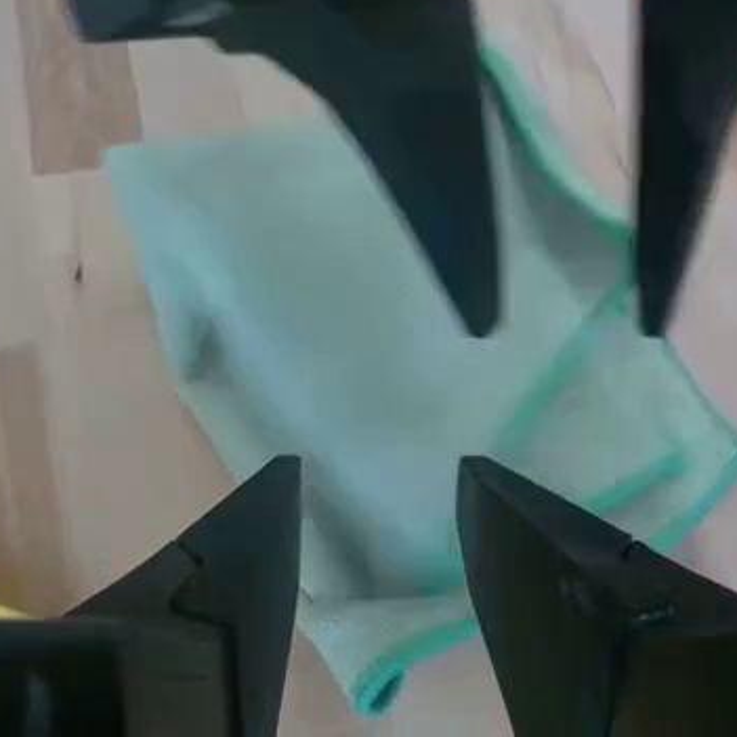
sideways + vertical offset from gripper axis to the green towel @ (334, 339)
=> 0.2 inches left, 0.8 inches down.
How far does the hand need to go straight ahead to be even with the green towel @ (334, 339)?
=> Approx. 5.2 inches.
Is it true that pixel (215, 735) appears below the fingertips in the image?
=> Yes.
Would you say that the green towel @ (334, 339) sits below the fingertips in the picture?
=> No.
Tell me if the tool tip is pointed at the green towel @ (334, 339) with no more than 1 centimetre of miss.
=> No.
